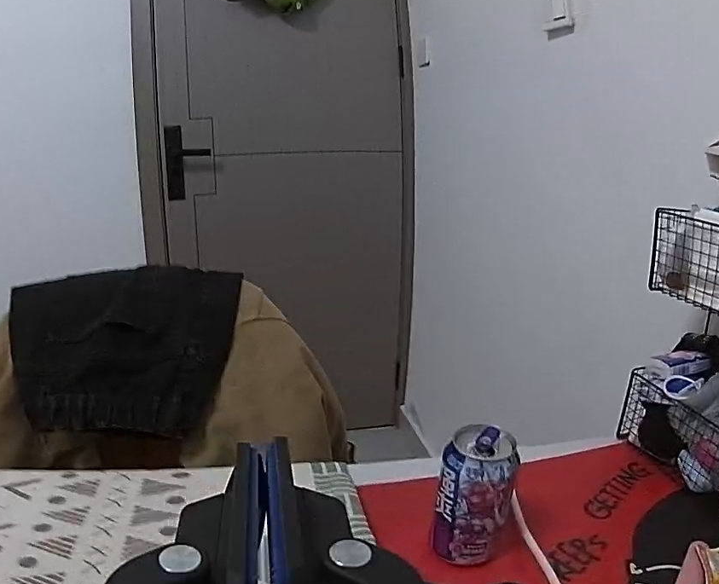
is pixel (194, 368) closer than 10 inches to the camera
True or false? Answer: False
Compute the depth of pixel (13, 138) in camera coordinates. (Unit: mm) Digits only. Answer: 1355
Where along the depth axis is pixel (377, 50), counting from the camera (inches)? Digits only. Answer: 63.1
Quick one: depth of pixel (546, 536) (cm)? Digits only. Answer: 44.0
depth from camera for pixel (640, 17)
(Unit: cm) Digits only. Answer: 66.2
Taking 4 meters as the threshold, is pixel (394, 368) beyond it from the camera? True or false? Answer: False
